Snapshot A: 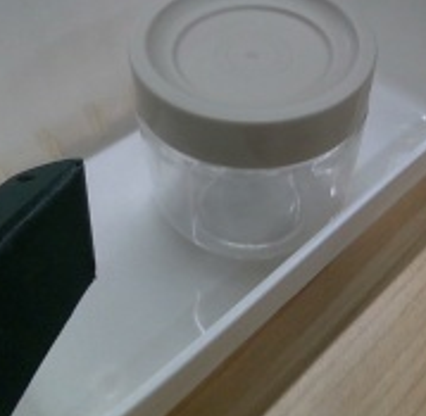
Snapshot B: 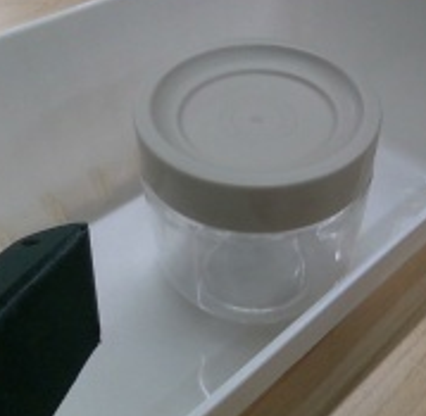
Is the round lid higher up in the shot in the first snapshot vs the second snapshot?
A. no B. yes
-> B. yes
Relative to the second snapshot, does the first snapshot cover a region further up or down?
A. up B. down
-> B. down
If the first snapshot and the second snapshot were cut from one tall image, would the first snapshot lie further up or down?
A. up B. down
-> B. down
